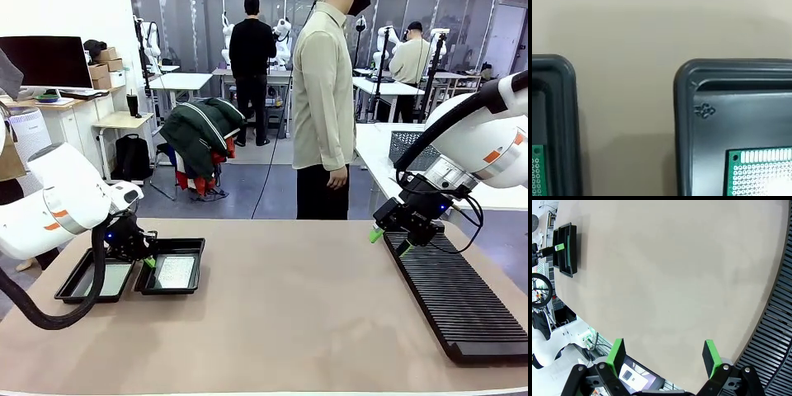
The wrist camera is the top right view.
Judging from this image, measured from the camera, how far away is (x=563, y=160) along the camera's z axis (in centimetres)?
14.8

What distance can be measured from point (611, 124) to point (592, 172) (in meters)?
0.027

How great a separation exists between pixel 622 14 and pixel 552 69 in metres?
0.057

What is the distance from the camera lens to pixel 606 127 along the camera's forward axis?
7.24 inches

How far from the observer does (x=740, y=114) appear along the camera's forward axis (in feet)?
0.516

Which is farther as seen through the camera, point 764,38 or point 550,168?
point 764,38

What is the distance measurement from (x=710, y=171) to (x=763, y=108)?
1.46 inches

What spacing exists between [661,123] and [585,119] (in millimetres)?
40

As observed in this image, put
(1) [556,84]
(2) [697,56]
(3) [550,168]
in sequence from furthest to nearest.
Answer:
(2) [697,56] → (3) [550,168] → (1) [556,84]

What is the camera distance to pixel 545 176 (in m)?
0.171

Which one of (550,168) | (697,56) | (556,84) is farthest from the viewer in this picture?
(697,56)

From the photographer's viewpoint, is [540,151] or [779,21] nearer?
[540,151]

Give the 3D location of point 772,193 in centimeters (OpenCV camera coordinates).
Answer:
(5.2, 4.5, 16.2)

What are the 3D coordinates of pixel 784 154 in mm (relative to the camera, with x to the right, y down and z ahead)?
(57, 26, 162)

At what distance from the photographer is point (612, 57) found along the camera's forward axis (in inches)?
7.28

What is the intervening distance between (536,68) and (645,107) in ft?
0.213

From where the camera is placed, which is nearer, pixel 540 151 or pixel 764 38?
pixel 540 151

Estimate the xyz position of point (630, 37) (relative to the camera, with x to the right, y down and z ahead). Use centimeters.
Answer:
(-1.6, -3.2, 18.8)

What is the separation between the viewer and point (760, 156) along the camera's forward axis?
160 mm

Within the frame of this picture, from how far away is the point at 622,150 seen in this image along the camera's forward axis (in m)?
0.186

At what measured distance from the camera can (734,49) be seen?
204 millimetres

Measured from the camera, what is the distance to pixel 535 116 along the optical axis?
169 millimetres

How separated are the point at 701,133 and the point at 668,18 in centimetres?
7.1
